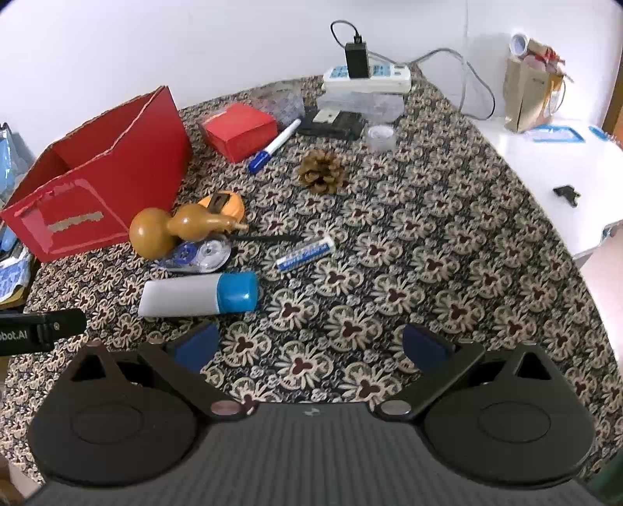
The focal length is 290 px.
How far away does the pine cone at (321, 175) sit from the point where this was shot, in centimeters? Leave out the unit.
30.6
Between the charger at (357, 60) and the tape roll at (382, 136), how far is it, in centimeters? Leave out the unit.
19.9
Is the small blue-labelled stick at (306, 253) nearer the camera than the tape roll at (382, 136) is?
Yes.
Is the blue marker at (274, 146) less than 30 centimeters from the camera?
No.
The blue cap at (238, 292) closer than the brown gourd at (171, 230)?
Yes.
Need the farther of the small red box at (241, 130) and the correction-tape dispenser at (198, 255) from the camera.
small red box
